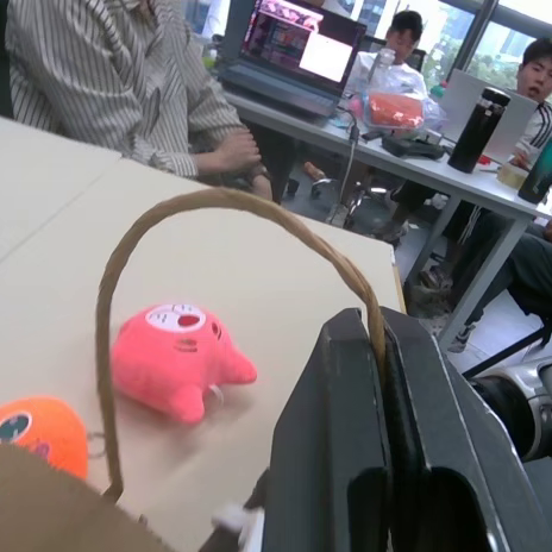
hey, quick one: which side does the pink plush toy seen at (175, 351) need to scoot toward to be centred horizontally in the picture?
Answer: right
Consider the pink plush toy seen at (175, 351). Is the orange plush toy seen at (41, 425) to its right or its left in the image?
Answer: left
Can you tell me if the pink plush toy seen at (175, 351) is narrow enough for a gripper that opens to 11 cm?
Answer: Yes.
